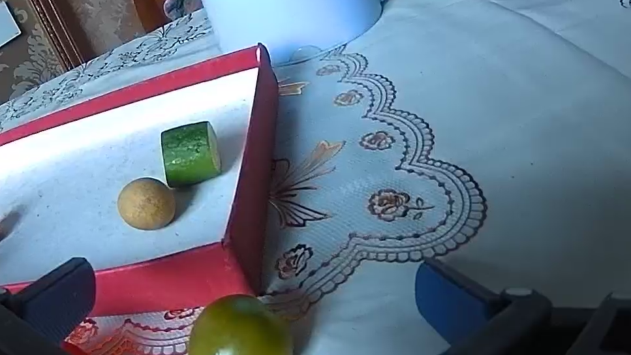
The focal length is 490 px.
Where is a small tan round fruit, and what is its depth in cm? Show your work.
Pixel: (144, 203)
Endpoints: (146, 177), (146, 230)
Size in pixels = 230 - 177 = 53 px
Real size ≈ 2.6 cm
Depth = focal length * real size / size in pixels = 490 * 2.6 / 53 = 24.0 cm
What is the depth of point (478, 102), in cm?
23.9
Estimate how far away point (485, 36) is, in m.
0.295
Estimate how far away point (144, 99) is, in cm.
35.4
